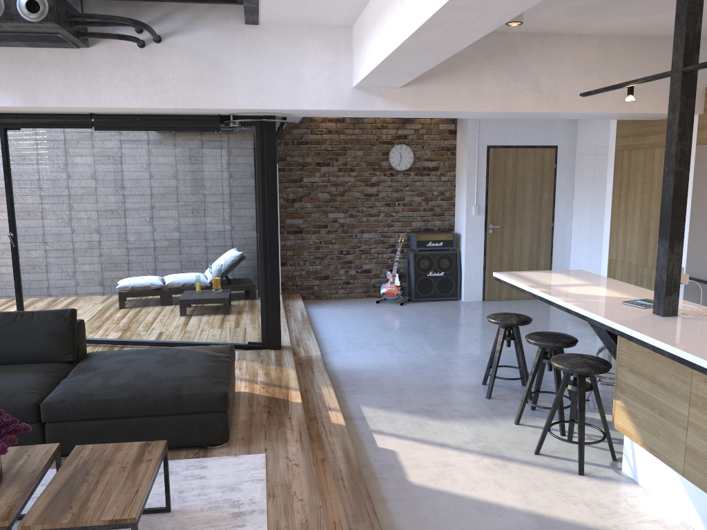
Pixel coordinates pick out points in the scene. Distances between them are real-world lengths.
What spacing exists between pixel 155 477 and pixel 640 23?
4.53 metres

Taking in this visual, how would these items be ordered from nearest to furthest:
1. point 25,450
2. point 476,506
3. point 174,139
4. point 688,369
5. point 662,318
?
1. point 25,450
2. point 688,369
3. point 476,506
4. point 662,318
5. point 174,139

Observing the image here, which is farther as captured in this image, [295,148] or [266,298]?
[295,148]

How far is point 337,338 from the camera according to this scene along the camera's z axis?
21.8 feet

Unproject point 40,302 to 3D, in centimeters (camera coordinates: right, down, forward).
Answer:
(-297, 27, 580)

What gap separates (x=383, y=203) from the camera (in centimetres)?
857

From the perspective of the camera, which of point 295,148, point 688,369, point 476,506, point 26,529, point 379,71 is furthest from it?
point 295,148

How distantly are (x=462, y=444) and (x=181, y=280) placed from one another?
2.95m

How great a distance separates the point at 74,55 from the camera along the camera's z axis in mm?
4416

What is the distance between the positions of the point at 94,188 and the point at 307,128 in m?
3.43

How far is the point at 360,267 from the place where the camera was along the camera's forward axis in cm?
867

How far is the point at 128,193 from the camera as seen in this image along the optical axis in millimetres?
5502

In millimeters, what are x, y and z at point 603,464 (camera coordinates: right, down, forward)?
(1523, 1162, 3736)

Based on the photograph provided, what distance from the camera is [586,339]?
6531 mm

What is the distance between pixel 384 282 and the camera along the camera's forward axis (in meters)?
8.45

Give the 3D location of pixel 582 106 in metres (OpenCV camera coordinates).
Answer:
(1.89, -1.39, 5.05)

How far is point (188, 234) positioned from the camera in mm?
5483

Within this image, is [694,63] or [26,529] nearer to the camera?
[26,529]

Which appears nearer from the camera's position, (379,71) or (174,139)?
(379,71)

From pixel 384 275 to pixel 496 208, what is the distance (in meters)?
1.81

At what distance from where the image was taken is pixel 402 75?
4.18 metres

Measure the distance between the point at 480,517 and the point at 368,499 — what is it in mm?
589

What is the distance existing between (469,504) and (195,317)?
3.22m
